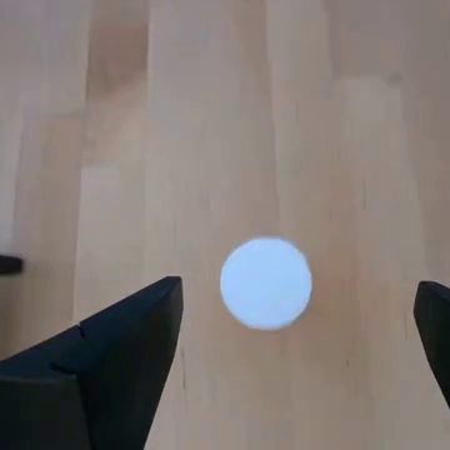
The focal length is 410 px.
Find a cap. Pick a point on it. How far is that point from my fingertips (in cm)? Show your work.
Where the fingertips would meet: pixel (300, 299), depth ≈ 11.0 cm
Cap: pixel (266, 281), depth ≈ 19.7 cm
Forward = object depth − fingertip depth = 19.7 − 11.0 = 8.7 cm
Right of the fingertips ≈ -0.8 cm
Down from the fingertips ≈ 0.7 cm
Total distance = √(forward² + right² + down²) = √(8.7² + (-0.8)² + 0.7²) = 8.8 cm
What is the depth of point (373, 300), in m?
0.26
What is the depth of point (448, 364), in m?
0.09
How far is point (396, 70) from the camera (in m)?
0.30
